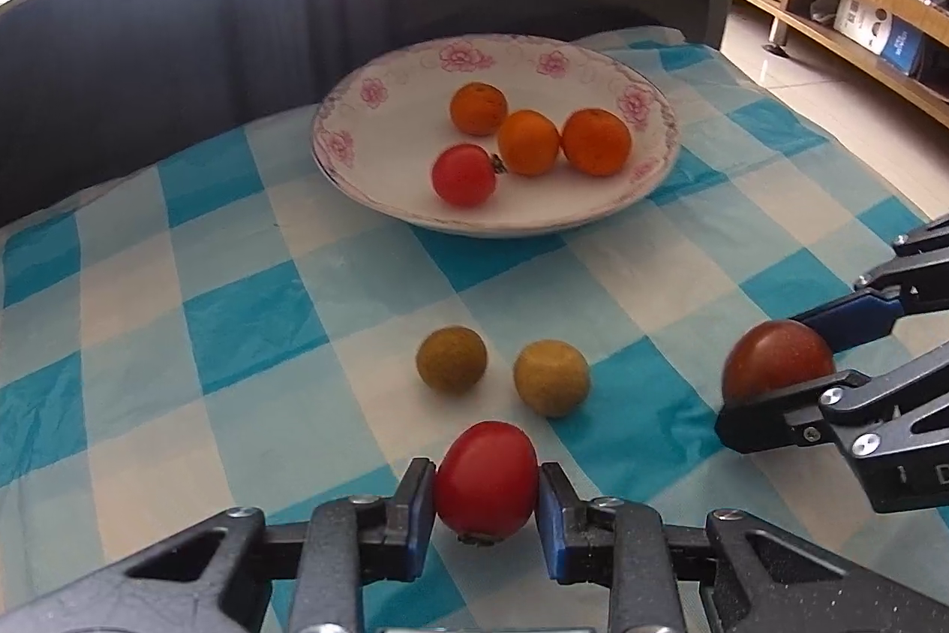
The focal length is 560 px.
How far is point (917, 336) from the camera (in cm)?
21.0
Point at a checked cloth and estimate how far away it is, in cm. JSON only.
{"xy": [241, 341], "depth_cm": 21.3}
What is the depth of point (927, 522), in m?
0.158
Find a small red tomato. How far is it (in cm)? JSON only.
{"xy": [486, 480], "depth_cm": 13.8}
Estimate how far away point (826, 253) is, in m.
0.243
